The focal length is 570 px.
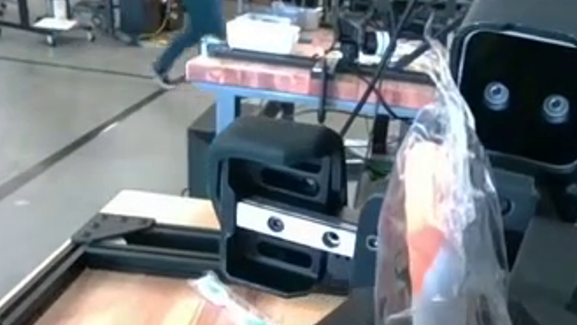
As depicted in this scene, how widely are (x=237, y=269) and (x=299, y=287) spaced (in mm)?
24

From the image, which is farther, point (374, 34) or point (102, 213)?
point (374, 34)

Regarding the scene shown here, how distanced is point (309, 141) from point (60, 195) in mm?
2887

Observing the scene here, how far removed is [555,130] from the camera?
0.161m

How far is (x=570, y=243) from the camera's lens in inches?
5.78

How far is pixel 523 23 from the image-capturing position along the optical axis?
0.521 ft

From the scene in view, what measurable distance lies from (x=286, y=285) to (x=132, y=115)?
13.282 feet

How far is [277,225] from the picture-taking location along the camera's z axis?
0.198 metres

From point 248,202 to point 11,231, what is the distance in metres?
2.601

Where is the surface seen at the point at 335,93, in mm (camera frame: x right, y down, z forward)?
(134, -183, 1580)

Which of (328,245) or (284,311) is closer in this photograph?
(328,245)

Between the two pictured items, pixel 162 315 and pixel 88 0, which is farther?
pixel 88 0

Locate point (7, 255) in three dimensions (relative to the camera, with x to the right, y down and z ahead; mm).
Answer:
(-1035, 360, 2336)

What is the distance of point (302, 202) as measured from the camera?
0.194 meters

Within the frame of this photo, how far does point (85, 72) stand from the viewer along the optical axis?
16.493 ft

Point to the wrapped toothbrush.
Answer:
(434, 283)

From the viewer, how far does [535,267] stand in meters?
0.141

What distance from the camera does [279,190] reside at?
0.196 meters
